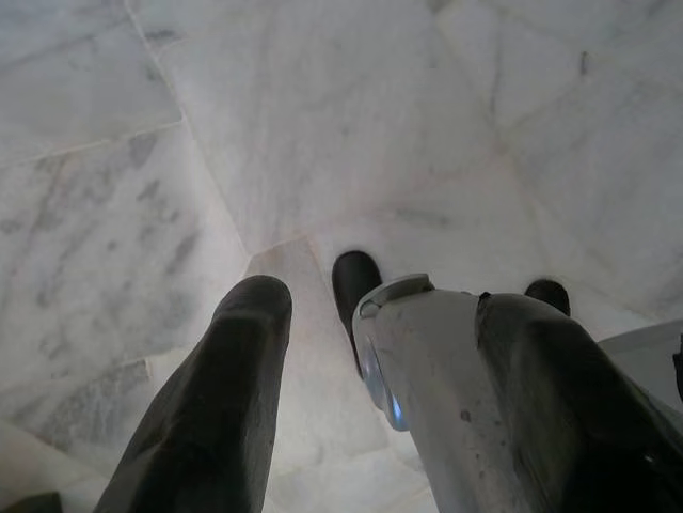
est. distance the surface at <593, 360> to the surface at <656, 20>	78.2 centimeters
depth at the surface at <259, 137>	62.0 centimeters
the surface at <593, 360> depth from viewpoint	6.9 centimeters
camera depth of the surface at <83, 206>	62.3 centimeters
